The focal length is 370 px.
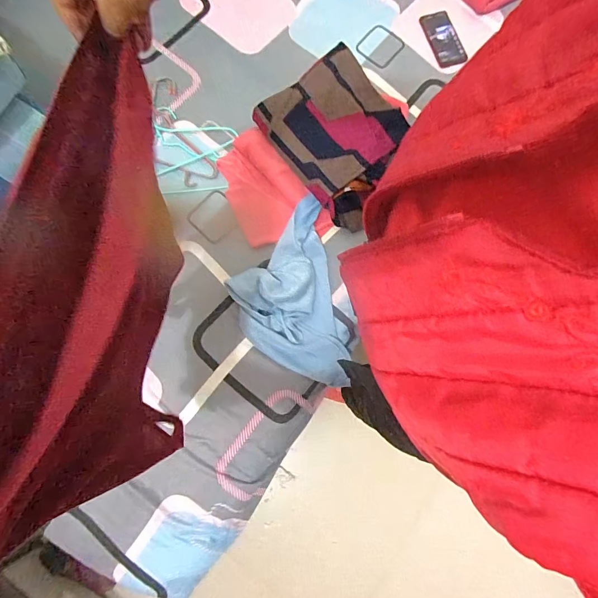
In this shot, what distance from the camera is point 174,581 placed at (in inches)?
26.48

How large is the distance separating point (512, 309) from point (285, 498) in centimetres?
124.1

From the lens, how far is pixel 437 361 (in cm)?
18.2

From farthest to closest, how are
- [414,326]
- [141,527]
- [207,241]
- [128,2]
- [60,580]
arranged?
[60,580], [207,241], [141,527], [128,2], [414,326]

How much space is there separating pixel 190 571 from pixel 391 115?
3.259 ft

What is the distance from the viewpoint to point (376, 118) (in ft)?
2.592

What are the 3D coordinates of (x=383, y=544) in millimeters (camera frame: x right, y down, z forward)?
(265, 772, 1158)

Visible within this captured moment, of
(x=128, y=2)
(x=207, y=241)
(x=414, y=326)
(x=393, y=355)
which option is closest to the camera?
(x=414, y=326)

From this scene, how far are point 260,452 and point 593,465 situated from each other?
696 mm

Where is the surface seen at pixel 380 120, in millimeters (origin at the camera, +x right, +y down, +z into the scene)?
(176, -383, 792)

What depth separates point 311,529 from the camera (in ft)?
3.831

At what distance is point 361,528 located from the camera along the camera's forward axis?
118.0 centimetres

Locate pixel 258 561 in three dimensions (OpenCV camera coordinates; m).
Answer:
(-0.125, 0.809, 1.131)

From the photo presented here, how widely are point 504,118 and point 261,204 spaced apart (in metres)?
0.679

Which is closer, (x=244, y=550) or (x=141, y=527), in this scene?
(x=141, y=527)

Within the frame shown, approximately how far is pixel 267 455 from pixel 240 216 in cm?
50.7

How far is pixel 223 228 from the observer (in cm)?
83.5

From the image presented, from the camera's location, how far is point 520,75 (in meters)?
0.169

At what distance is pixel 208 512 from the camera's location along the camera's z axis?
69.8 centimetres

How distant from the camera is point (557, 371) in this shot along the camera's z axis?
0.135 m

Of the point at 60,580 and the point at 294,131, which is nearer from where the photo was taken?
the point at 294,131

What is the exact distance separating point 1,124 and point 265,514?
121.7 cm

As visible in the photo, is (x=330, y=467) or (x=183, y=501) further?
(x=330, y=467)
